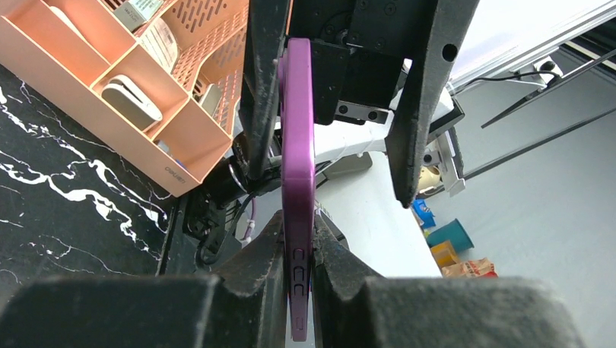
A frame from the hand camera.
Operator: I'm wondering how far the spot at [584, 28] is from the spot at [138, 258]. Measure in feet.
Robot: Going straight from the spot at [138, 258] to the spot at [584, 28] covers 2.9 feet.
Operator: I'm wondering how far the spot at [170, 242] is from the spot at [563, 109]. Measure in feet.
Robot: Going straight from the spot at [563, 109] to the spot at [170, 242] covers 10.4 feet.
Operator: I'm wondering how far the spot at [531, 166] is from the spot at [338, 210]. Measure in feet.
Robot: Going straight from the spot at [338, 210] to the spot at [531, 166] covers 5.1 feet.
